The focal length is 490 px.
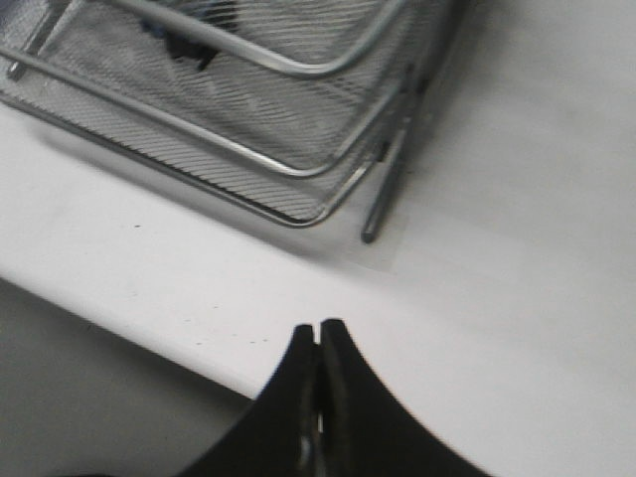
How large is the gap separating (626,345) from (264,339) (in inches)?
8.69

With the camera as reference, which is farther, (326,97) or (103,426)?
(103,426)

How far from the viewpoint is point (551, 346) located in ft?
0.985

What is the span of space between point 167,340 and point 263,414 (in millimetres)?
244

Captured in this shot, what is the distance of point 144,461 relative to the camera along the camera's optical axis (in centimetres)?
96.2

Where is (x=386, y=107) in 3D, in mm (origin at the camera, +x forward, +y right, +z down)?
(215, 31, -52)

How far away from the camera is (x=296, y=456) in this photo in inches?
2.49

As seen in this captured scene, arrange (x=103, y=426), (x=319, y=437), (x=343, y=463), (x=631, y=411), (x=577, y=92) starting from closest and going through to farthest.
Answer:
(x=343, y=463) < (x=319, y=437) < (x=631, y=411) < (x=577, y=92) < (x=103, y=426)

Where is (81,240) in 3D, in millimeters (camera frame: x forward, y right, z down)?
(320, -151, 9)

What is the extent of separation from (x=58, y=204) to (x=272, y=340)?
171mm

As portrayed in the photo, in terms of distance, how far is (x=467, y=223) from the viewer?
1.077 feet

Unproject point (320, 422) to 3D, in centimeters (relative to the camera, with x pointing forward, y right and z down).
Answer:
(8.7, 0.1, 3.5)

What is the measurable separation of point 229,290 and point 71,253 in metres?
0.105

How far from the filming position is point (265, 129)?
33.9 centimetres

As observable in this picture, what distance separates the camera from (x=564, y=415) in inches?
11.29

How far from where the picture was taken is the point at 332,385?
3.30 inches

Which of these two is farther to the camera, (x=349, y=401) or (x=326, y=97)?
(x=326, y=97)

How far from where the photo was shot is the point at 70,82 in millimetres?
247

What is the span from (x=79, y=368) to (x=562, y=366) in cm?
100.7

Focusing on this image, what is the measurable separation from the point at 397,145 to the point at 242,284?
0.140 meters

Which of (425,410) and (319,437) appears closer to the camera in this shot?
(319,437)

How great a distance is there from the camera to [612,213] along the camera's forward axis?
332mm

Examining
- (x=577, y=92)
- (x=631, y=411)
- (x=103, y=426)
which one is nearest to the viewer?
(x=631, y=411)
